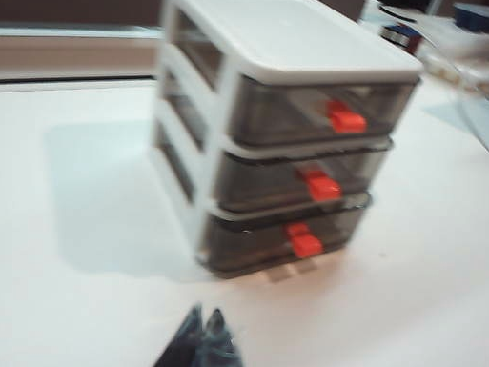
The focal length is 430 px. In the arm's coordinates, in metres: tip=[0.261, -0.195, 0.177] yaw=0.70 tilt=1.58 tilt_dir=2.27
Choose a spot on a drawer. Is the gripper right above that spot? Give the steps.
Drawer: pixel (284, 124)
Spot straight below the gripper: below the picture
Gap right in the picture ≈ 0.034 m
Gap up in the picture ≈ 0.166 m
Picture right, in the arm's axes = (cos(yaw), sin(yaw)) = (cos(0.70), sin(0.70)) = (0.765, 0.644)
Picture up, in the arm's axes = (-sin(yaw), cos(yaw)) = (-0.644, 0.765)
Move = gap right * picture right + gap up * picture up = 0.034 * (0.765, 0.644) + 0.166 * (-0.644, 0.765) = (-0.081, 0.149) m
Target = tip + move = (0.261, -0.195) + (-0.081, 0.149) = (0.180, -0.046) m
Length of the move = sqrt((-0.081)^2 + 0.149^2) = 0.170 m
Lined up (within 0.02 m)? 0.170 >= 0.02, so no
